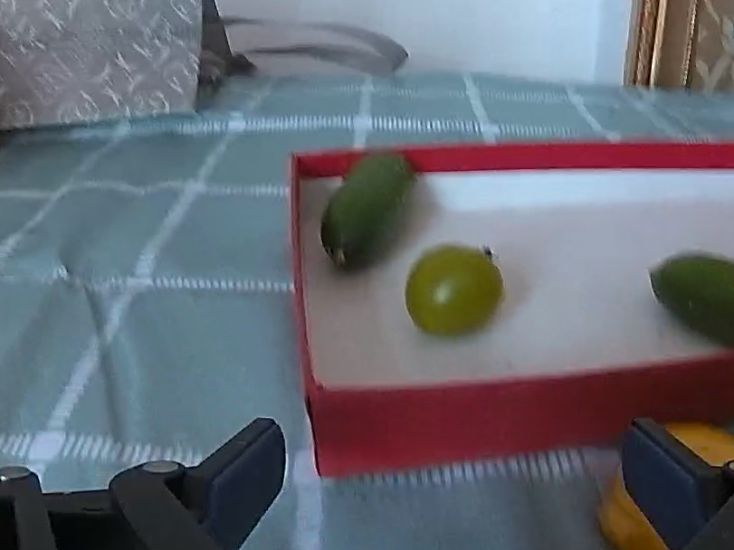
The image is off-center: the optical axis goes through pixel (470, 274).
Report the vector from the camera to the whole cucumber as three numbers in inches, with axes x right, y down, z forward. Answer: (-1.4, -1.0, 11.4)
